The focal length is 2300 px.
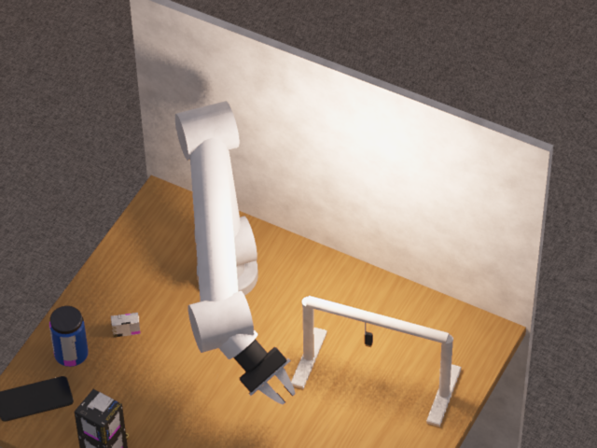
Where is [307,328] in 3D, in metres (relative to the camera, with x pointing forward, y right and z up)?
(4.926, 0.019, -0.223)

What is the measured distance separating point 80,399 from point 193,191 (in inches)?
20.50

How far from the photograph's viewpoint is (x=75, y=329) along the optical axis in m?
4.938

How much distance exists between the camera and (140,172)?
6.358m

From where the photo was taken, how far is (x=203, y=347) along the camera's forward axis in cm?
475.6

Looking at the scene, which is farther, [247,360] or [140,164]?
[140,164]

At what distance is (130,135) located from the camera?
644.4 centimetres

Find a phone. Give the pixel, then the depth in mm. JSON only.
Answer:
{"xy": [34, 399], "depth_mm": 4968}

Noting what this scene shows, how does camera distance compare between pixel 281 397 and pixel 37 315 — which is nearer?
pixel 281 397

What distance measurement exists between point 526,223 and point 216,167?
2.179 ft

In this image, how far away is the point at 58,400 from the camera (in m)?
4.964

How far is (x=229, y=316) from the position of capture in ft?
15.586

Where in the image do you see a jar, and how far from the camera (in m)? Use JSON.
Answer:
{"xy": [68, 336], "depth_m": 4.942}

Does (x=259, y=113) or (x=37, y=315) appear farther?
(x=37, y=315)

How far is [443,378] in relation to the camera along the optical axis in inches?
192.78

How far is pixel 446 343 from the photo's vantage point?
4799 mm

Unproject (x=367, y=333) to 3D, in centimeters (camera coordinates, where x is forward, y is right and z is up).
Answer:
(489.2, 14.6, -23.3)

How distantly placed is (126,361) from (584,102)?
199.0 centimetres

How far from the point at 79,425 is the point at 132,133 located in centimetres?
180.8
